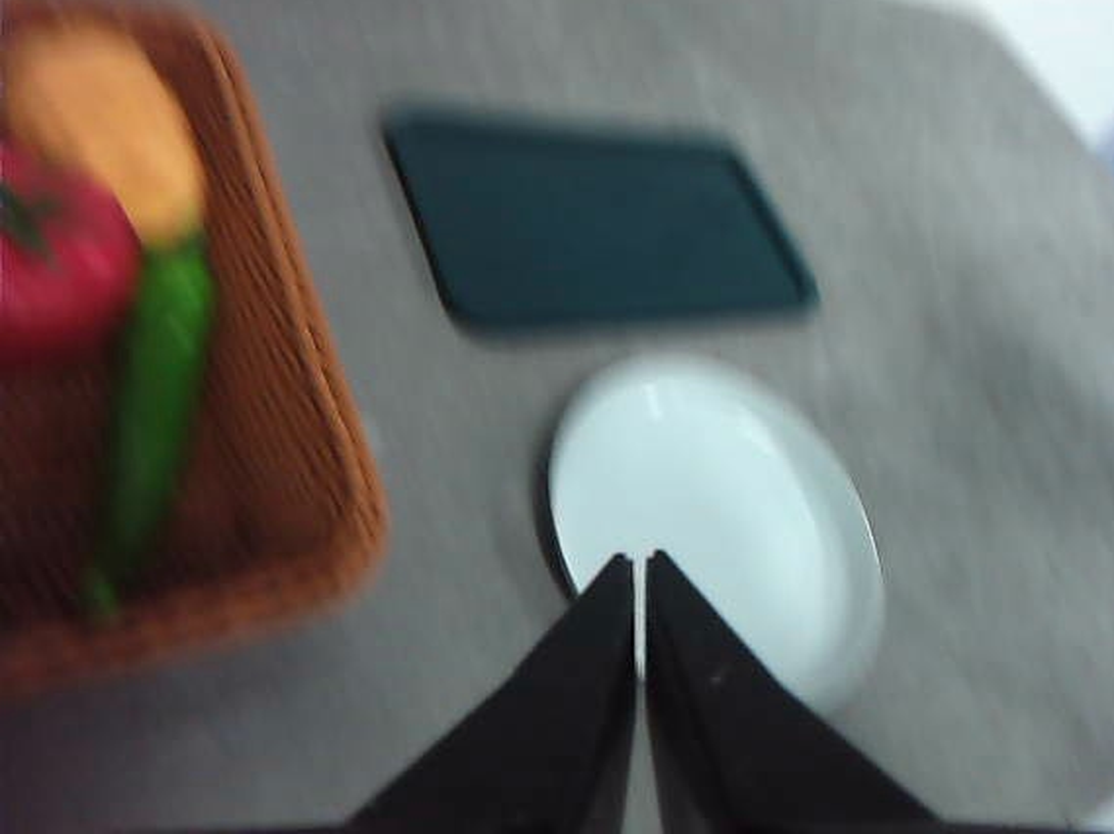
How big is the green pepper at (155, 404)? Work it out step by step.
Physical size ≈ 13.0 cm
Opposite edges: (126, 584), (182, 244)
Size in pixels = √((182 - 126)² + (584 - 244)²) = 345 px
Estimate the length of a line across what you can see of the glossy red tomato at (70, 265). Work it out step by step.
Physical size ≈ 6.3 cm
Opposite edges: (70, 175), (70, 355)
Size in pixels = 355 - 175 = 180 px
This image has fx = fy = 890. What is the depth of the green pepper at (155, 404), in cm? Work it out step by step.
Depth = focal length · physical size / size in pixels = 890 · 13.0 / 345 = 33.5 cm
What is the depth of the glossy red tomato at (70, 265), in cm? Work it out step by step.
Depth = focal length · physical size / size in pixels = 890 · 6.3 / 180 = 31.1 cm
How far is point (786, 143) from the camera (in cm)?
70.4
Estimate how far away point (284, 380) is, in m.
0.328
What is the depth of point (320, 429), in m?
0.316
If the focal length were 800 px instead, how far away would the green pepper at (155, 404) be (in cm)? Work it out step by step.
Depth = focal length · physical size / size in pixels = 800 · 13.0 / 345 = 30.1 cm
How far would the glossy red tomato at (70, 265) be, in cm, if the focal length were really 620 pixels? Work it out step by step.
Depth = focal length · physical size / size in pixels = 620 · 6.3 / 180 = 21.7 cm
